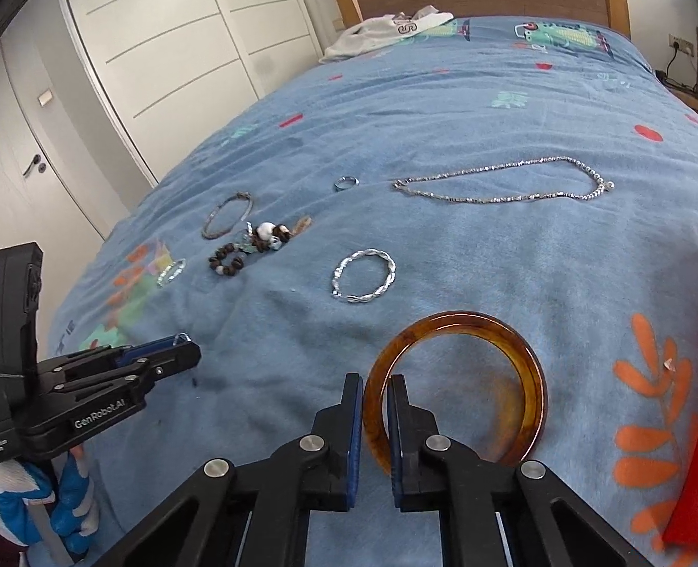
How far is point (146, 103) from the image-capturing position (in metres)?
0.88

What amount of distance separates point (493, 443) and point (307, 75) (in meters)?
1.29

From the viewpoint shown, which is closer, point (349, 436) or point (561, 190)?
point (349, 436)

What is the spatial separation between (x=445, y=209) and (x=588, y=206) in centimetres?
10.8

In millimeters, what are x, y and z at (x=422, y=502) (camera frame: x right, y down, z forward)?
(17, 53, 60)

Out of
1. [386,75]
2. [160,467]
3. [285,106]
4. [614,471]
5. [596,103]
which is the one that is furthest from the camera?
[285,106]

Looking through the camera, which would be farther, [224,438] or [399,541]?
[224,438]

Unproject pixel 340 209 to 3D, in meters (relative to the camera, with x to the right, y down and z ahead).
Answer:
(-0.007, -0.059, 0.244)

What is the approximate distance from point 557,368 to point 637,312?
63 mm

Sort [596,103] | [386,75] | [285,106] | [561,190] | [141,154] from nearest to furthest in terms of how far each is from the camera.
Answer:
[561,190] → [596,103] → [386,75] → [285,106] → [141,154]

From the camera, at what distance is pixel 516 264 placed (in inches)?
6.10

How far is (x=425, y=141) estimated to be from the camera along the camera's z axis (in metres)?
0.28

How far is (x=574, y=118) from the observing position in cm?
26.1

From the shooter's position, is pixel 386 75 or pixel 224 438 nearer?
pixel 224 438

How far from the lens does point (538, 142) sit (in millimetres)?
235

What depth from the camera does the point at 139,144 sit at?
916 mm

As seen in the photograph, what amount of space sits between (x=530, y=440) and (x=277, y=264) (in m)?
0.20

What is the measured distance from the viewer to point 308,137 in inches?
15.07

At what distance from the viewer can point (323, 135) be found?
0.37 m

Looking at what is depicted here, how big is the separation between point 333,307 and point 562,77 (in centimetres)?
61.6

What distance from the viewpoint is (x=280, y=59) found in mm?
1387

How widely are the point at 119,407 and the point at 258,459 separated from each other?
0.265 feet

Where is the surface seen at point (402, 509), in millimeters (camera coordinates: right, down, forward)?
(12, 56, 61)
